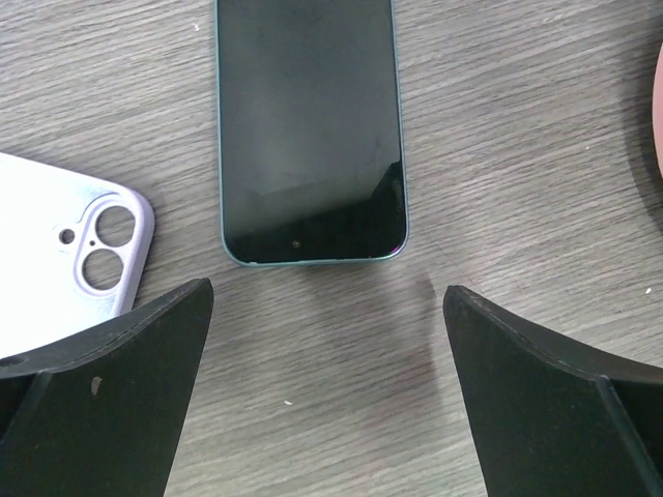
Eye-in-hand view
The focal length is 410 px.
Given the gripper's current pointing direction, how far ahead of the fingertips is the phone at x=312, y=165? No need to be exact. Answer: Something like 4cm.
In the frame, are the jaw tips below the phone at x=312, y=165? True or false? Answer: True.
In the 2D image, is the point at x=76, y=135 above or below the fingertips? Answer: The point at x=76, y=135 appears above the fingertips in the 2D image.
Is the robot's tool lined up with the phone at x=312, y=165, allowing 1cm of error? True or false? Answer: false
